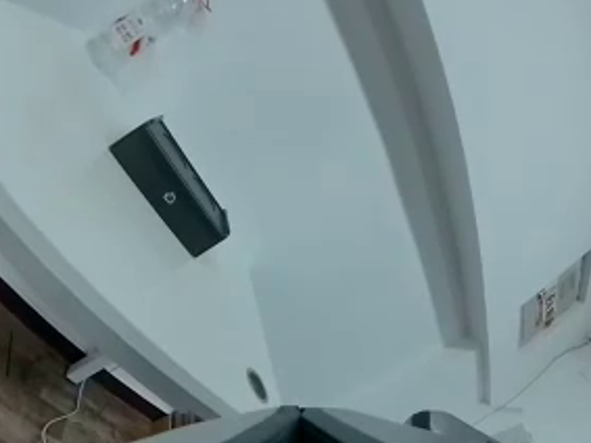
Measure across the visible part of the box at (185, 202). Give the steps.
Real span ≈ 22.9 cm
Opposite edges: (132, 131), (216, 243)
Span in the image = √((216 - 132)² + (243 - 131)²) = 140 px
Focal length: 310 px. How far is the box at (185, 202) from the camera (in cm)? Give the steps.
Distance = focal length × real span / span in the image = 310 × 22.9 / 140 = 50.7 cm
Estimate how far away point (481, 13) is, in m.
0.608
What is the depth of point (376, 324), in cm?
123.0
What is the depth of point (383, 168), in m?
0.918
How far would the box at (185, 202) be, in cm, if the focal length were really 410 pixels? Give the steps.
Distance = focal length × real span / span in the image = 410 × 22.9 / 140 = 67.1 cm
